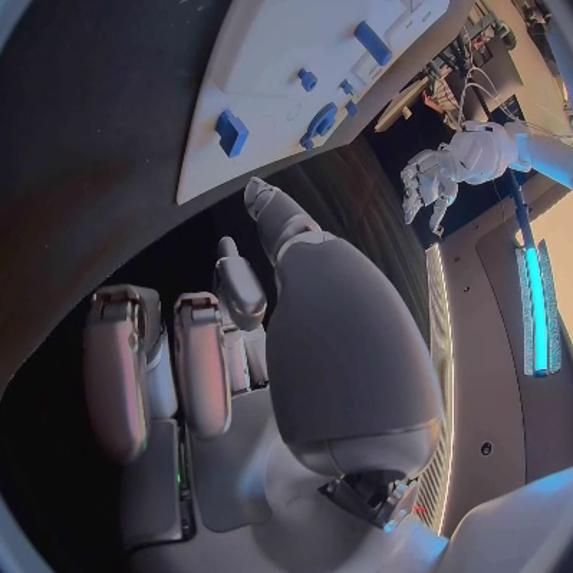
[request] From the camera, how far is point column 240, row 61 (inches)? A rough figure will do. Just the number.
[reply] 3
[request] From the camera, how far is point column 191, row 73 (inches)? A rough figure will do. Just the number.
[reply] 3
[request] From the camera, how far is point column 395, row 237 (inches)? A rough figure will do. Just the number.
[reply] 67
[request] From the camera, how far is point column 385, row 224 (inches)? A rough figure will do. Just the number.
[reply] 63
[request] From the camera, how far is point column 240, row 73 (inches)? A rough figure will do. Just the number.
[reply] 3
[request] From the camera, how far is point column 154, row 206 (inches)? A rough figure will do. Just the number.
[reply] 6
